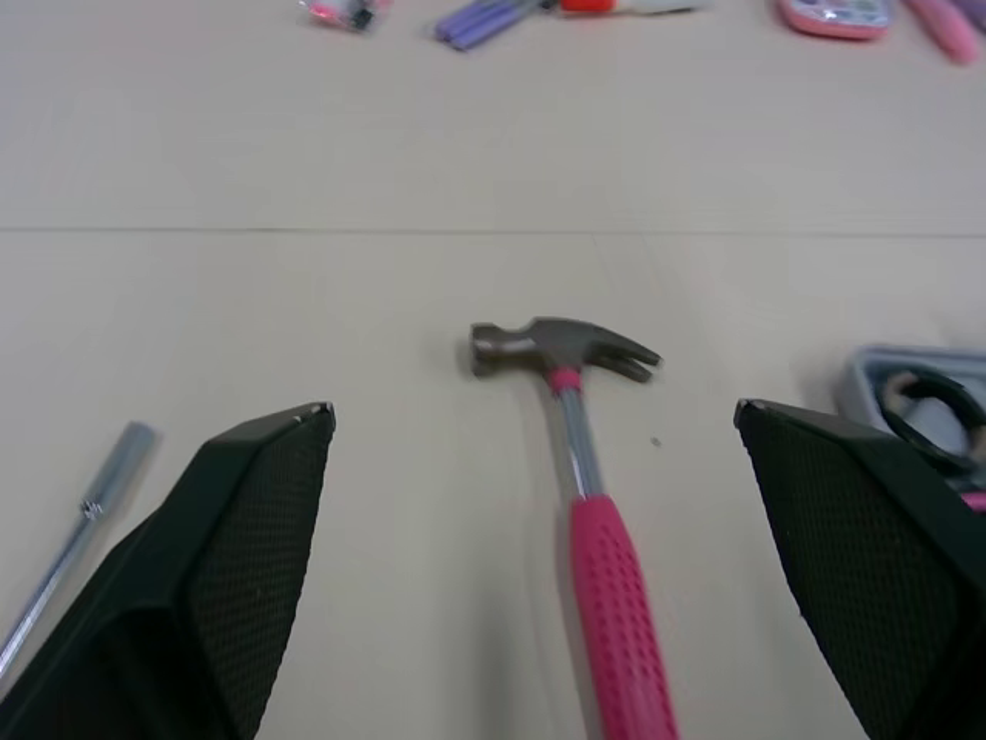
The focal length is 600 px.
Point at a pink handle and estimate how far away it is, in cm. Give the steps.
Position in the image: (610, 589)
Edge pixels: (583, 629), (649, 614)
Apparent span = sqrt((649 - 583)**2 + (629 - 614)**2) = 68 px
Real span ~ 2.0 cm
Depth = focal length * real span / apparent span = 600 * 2.0 / 68 = 17.6 cm
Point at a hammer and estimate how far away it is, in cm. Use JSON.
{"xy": [556, 347], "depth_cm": 22.9}
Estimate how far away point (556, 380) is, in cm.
22.5
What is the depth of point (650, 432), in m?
0.220
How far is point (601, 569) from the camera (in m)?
0.179
